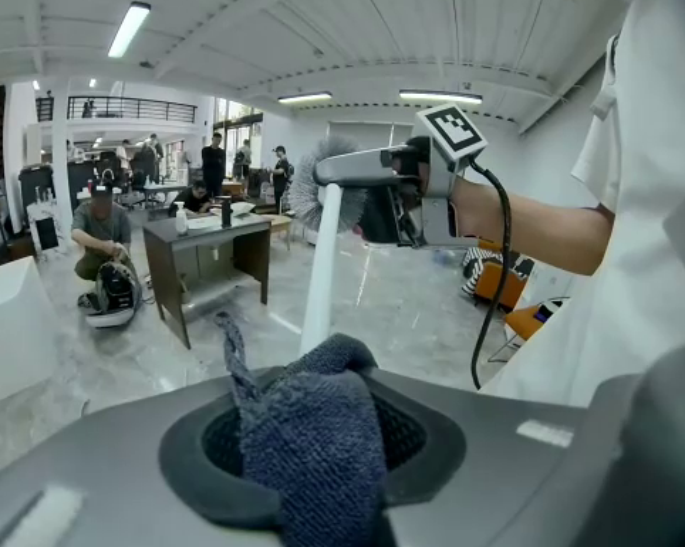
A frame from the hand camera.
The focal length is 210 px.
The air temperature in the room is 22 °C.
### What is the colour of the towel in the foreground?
The towel is dark blue-grey.

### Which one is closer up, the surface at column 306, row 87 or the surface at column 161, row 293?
surface at column 161, row 293

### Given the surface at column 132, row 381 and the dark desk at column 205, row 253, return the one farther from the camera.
dark desk at column 205, row 253

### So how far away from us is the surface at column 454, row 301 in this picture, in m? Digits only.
2.46

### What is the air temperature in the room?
22 °C

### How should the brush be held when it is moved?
By its handle, away from the bristles

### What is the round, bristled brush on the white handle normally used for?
Scrubbing and cleaning surfaces

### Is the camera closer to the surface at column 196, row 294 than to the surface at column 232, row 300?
Yes.

